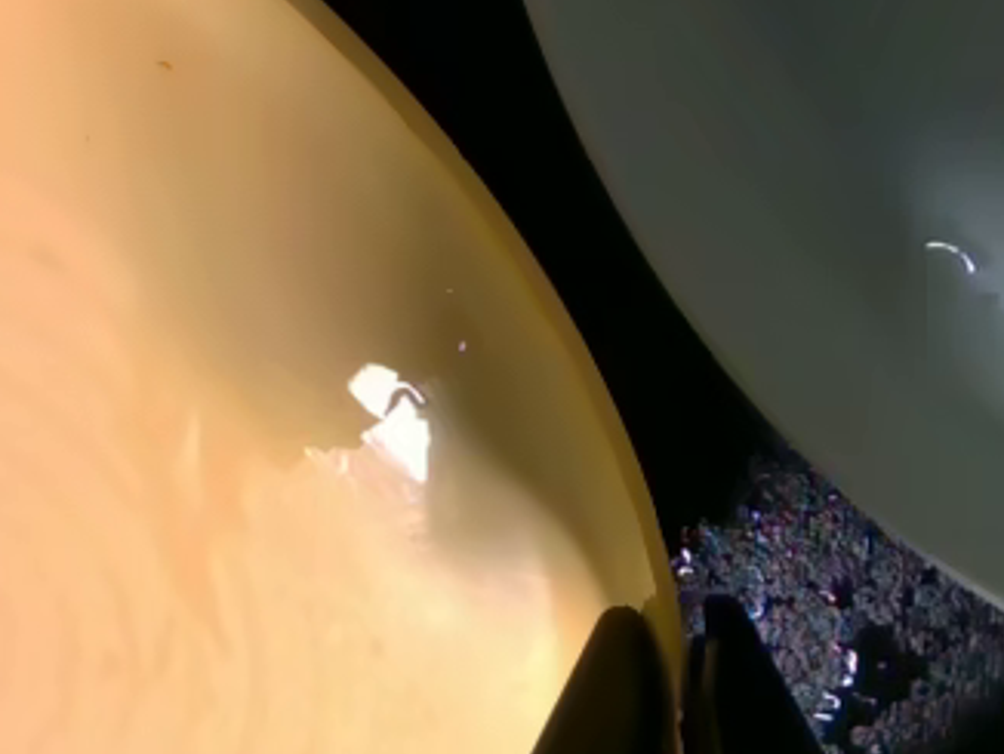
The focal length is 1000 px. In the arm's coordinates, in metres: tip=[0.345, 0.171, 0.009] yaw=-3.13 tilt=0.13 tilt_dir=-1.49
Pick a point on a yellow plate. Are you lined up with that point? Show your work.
Yellow plate: pixel (167, 524)
Where the gripper would land: (647, 580)
Error right in the picture ≈ -0.049 m
Error up in the picture ≈ 0.012 m
Picture right, in the arm's axes = (cos(yaw), sin(yaw)) = (cos(-3.13), sin(-3.13)) = (-1.000, -0.012)
Picture up, in the arm's axes = (-sin(yaw), cos(yaw)) = (0.012, -1.000)
Move = error right · picture right + error up · picture up = -0.049 · (-1.000, -0.012) + 0.012 · (0.012, -1.000) = (0.049, -0.011) m
Target = tip + move = (0.345, 0.171) + (0.049, -0.011) = (0.394, 0.160) m
Length of the move = √(0.049² + (-0.011)²) = 0.050 m
Lined up (within 0.02 m)? 0.050 ≥ 0.02, so no
